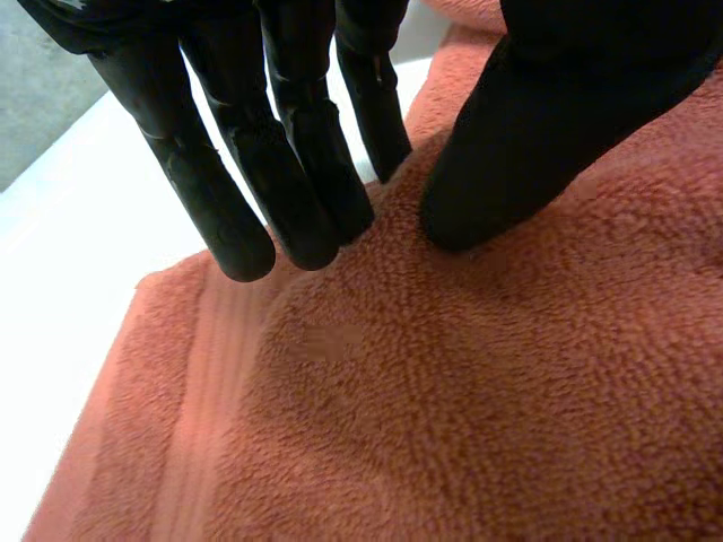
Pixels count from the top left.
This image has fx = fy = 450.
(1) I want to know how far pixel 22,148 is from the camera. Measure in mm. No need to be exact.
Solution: 512
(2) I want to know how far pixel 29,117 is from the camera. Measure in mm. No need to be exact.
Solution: 516
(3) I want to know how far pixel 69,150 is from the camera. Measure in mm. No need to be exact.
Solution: 472
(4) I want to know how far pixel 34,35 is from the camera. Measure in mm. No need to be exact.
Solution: 515
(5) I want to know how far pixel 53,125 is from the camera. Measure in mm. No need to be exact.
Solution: 535
